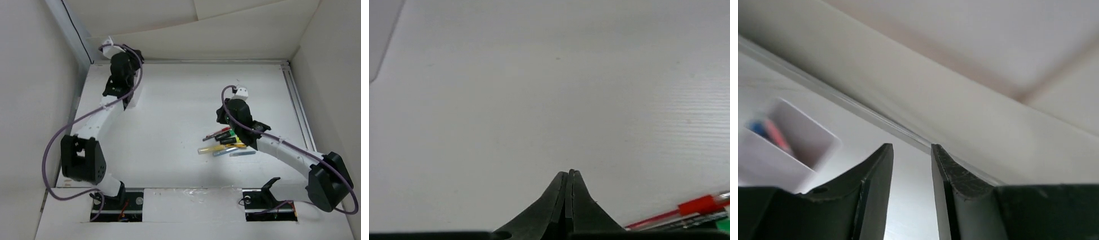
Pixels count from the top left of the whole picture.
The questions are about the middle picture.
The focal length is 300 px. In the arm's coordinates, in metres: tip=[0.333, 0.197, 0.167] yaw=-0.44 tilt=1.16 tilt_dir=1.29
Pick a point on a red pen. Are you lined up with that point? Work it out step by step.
Red pen: pixel (701, 203)
Going straight down, the gripper lands at: (629, 196)
Offset right in the image ~ 0.062 m
Offset up in the image ~ -0.010 m
Image right, in the arm's axes = (cos(yaw), sin(yaw)) = (cos(-0.44), sin(-0.44)) = (0.905, -0.426)
Image up, in the arm's axes = (-sin(yaw), cos(yaw)) = (0.426, 0.905)
Move = offset right * image right + offset up * image up = 0.062 * (0.905, -0.426) + (-0.010) * (0.426, 0.905) = (0.052, -0.035) m
New position = tip + move = (0.333, 0.197) + (0.052, -0.035) = (0.385, 0.162) m
Length of the move = sqrt(0.052**2 + (-0.035)**2) = 0.063 m
Lined up (within 0.02 m)? 0.063 >= 0.02, so no
